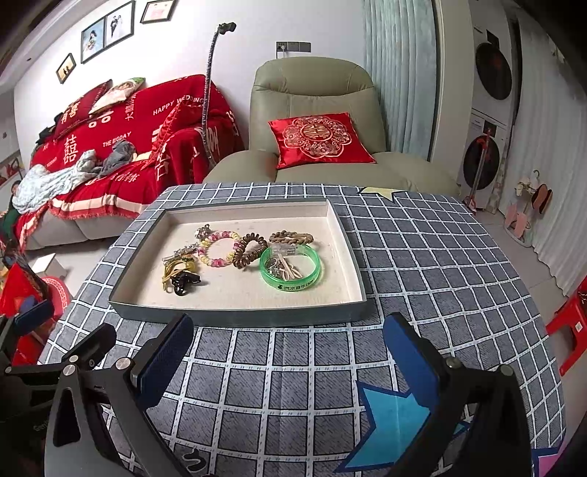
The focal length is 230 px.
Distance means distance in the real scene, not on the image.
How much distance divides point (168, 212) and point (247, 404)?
13.22 inches

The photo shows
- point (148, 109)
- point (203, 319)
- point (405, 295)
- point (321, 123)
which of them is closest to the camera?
point (203, 319)

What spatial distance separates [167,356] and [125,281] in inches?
9.10

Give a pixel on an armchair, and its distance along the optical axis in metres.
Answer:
(312, 95), 1.050 metres

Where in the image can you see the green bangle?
(292,270)

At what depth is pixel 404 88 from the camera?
870 mm

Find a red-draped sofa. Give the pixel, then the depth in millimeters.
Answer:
(135, 125), 1175 millimeters

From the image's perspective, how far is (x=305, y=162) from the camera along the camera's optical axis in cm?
86.0

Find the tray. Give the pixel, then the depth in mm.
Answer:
[239,316], 206 mm

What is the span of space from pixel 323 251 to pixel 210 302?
164 millimetres

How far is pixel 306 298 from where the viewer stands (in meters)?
0.250

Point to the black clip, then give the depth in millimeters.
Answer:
[185,281], 255 millimeters

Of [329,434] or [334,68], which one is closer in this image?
[329,434]

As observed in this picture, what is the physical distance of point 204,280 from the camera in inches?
10.66

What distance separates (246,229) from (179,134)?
759mm

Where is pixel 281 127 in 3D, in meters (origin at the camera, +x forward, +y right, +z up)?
(0.977, -0.030, 0.592)

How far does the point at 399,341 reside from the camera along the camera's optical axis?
86 mm

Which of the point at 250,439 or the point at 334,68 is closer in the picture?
the point at 250,439

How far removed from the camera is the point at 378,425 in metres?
0.138

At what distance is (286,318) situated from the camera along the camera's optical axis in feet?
0.692

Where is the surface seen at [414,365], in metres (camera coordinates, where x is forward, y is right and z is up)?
(0.071, 0.050, -0.046)

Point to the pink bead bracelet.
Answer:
(218, 248)

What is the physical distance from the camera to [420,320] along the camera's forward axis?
0.218 metres
